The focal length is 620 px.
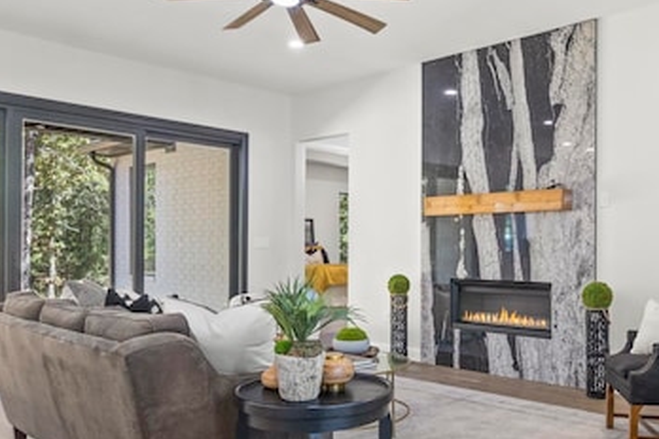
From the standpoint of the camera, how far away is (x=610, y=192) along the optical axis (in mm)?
4627

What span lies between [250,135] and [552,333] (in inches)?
160

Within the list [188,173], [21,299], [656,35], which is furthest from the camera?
[188,173]

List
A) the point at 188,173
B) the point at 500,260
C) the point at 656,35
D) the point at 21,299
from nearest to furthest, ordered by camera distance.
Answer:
the point at 21,299, the point at 656,35, the point at 500,260, the point at 188,173

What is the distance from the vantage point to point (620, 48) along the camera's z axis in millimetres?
4590

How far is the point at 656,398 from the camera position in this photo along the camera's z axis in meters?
3.07

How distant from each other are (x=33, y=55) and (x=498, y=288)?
4.55 m

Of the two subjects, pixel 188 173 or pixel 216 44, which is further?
pixel 188 173

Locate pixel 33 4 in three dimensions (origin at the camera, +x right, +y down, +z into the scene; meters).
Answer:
(-2.17, -1.59, 4.85)

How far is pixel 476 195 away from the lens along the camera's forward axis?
5419 millimetres

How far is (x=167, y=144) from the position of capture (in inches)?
264

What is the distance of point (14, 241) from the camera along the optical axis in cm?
556

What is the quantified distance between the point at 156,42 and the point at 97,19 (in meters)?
0.63

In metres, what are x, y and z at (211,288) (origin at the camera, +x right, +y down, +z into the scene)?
(-1.32, 0.79, 7.16)

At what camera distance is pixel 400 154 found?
6228mm

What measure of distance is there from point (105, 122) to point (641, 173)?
4.81 meters

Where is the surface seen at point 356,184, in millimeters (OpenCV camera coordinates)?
(314, -375, 6670)

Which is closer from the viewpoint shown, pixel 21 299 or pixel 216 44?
pixel 21 299

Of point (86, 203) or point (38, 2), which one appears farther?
point (86, 203)

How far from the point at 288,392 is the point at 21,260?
4.30m

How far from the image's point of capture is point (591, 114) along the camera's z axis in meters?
4.73

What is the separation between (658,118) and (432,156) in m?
2.09

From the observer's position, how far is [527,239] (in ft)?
16.8
